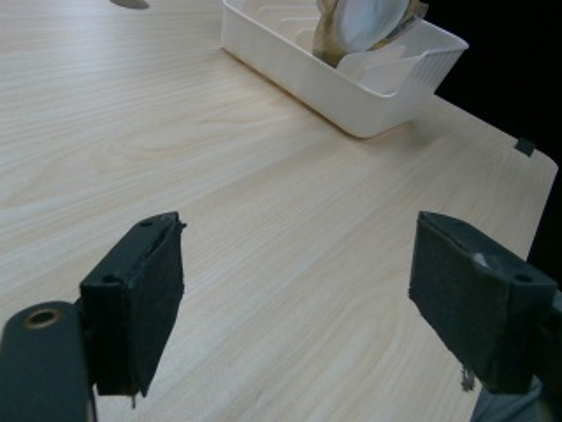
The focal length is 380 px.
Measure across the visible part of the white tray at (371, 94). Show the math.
True size ~ 22.5 cm
Edge pixels: (225, 47), (436, 87)
Size in pixels = sqrt((436 - 225)**2 + (87 - 47)**2) = 215 px
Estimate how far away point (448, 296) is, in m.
0.084
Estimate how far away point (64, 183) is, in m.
0.226
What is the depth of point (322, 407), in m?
0.171
